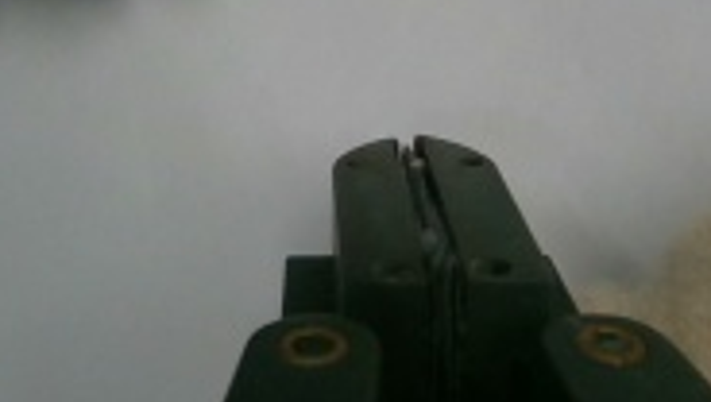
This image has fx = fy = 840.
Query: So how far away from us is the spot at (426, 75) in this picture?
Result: 13 cm
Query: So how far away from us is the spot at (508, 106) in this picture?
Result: 13 cm
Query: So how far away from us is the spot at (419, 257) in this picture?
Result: 8 cm
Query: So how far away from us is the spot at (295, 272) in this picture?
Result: 9 cm
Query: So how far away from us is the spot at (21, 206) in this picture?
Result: 13 cm
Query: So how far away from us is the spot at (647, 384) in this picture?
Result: 7 cm
